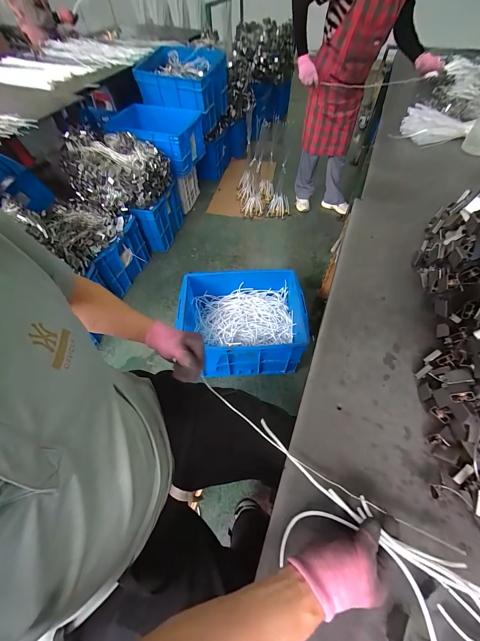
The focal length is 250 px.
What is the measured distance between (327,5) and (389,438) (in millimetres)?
1775

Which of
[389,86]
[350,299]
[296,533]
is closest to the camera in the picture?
[296,533]

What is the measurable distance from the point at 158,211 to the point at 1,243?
1.500 metres

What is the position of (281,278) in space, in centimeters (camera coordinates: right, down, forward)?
(20.6, -20.8, 126.0)

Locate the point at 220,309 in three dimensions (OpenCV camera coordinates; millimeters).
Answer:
(-100, -56, 1280)

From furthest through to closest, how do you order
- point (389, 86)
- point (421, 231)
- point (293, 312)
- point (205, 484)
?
point (389, 86), point (293, 312), point (421, 231), point (205, 484)

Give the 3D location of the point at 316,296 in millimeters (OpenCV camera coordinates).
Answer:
(456, -144, 1518)

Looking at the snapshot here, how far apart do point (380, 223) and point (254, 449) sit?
0.678 meters

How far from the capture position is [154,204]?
4.930 ft

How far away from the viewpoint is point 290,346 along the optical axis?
1023 mm

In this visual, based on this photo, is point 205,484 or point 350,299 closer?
point 205,484

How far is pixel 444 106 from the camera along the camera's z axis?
3.447ft

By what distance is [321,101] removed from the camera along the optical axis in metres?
1.471

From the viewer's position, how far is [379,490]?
1.293ft

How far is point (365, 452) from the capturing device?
0.423 m

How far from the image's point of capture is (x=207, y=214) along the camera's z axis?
6.494 ft

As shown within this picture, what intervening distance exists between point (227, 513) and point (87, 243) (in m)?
1.383

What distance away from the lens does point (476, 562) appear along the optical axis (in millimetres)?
348

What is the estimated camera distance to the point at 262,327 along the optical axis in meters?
1.225

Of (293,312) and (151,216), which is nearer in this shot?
(293,312)

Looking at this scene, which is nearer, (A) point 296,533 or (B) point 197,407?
(A) point 296,533

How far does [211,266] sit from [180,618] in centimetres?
157.0

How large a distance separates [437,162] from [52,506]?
146.1cm
